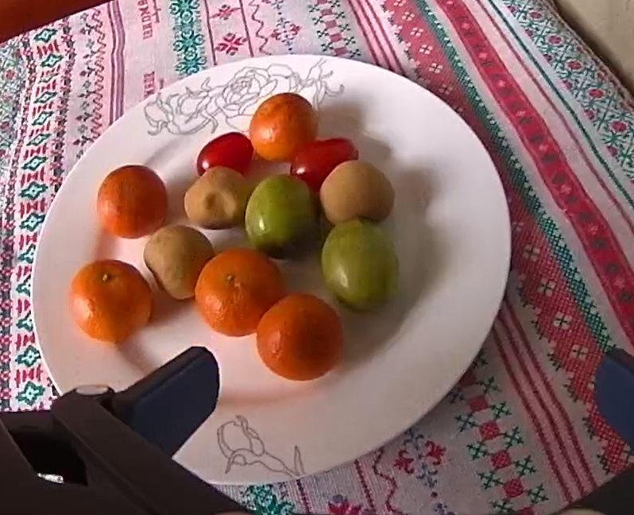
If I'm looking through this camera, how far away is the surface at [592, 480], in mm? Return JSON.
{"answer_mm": 177}

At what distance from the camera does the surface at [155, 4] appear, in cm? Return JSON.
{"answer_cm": 33.9}

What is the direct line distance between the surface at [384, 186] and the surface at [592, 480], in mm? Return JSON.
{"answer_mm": 134}

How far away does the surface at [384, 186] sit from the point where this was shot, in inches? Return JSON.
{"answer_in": 8.9}

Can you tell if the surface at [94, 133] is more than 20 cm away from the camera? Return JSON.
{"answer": true}

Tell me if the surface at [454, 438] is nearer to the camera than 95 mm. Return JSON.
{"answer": false}

